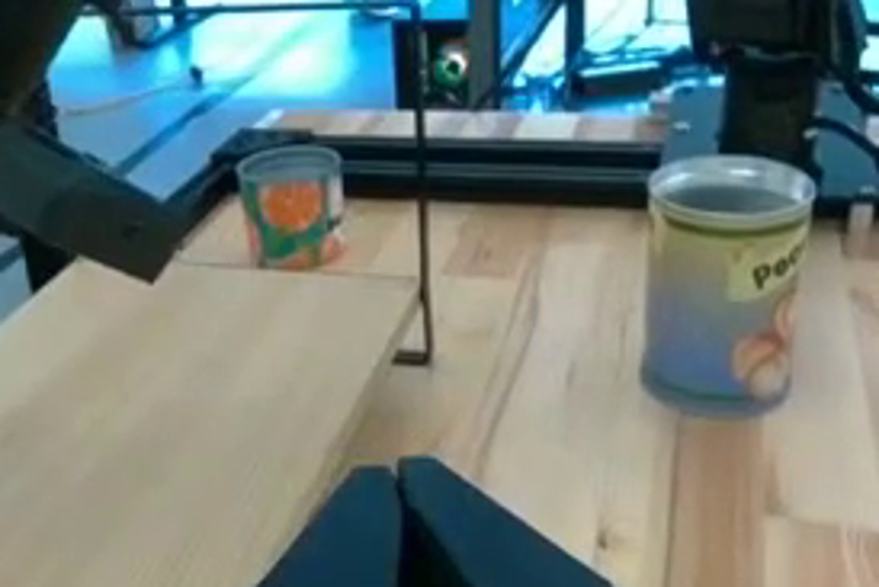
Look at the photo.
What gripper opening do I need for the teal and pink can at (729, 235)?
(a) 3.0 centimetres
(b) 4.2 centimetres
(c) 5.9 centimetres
c
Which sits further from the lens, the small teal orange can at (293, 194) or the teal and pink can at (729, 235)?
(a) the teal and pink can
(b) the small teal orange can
b
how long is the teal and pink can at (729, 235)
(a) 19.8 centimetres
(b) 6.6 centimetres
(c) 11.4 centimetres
c
